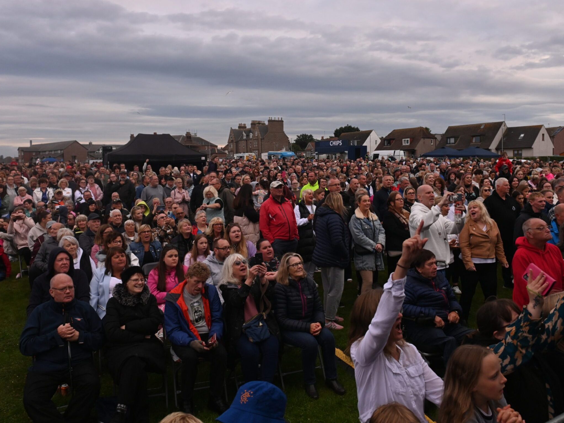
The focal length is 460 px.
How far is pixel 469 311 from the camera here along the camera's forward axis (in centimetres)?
664

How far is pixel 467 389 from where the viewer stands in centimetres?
241

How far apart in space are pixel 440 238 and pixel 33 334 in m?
4.83

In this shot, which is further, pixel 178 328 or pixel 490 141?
pixel 490 141

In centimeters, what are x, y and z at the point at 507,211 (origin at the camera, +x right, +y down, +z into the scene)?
(361, 1, 726)

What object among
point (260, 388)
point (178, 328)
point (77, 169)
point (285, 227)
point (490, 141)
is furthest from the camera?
point (490, 141)

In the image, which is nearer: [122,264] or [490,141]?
[122,264]

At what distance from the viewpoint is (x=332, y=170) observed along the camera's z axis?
12.2 metres

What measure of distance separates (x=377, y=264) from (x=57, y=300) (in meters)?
4.22

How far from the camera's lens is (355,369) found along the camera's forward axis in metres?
2.98

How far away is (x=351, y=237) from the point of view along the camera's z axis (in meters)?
7.33

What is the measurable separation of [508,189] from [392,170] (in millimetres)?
10393

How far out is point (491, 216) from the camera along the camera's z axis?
23.9 ft

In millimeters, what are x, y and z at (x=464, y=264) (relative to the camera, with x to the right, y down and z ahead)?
(2426, 707, 6033)

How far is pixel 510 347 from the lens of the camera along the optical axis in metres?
2.65

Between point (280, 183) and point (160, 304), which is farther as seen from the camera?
point (280, 183)

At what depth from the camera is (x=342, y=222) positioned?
6486 mm

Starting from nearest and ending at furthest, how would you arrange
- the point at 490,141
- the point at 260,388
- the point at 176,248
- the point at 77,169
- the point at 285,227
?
the point at 260,388
the point at 176,248
the point at 285,227
the point at 77,169
the point at 490,141

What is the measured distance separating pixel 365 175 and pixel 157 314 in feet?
23.5

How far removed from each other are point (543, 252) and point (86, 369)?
472 centimetres

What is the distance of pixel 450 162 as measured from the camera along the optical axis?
76.5 feet

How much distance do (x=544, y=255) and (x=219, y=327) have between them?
11.4 ft

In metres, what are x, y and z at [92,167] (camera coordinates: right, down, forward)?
(-9.31, -2.14, 23.06)
